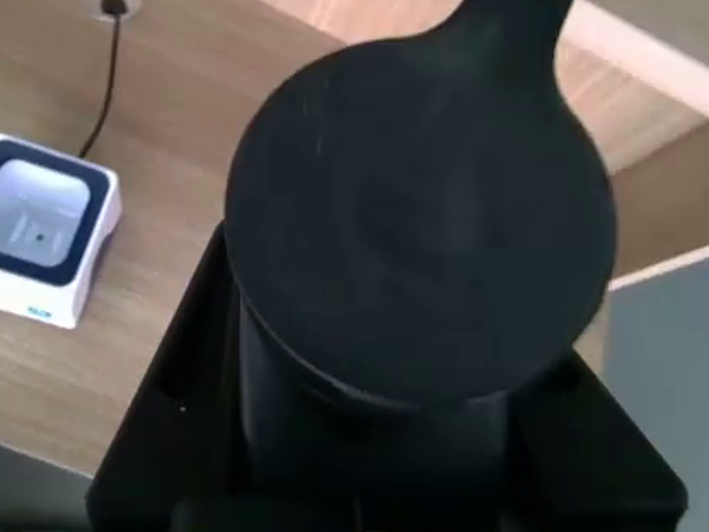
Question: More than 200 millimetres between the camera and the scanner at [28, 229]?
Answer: Yes.

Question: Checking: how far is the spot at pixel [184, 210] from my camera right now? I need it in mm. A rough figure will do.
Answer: 468 millimetres.

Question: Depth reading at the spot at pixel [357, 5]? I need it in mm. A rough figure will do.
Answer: 515 millimetres.

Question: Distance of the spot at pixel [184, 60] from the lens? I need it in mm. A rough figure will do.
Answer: 492 millimetres.

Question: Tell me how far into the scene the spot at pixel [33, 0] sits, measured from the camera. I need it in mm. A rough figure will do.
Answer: 447 millimetres.

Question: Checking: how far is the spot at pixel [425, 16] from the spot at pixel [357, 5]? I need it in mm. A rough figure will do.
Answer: 64 millimetres.

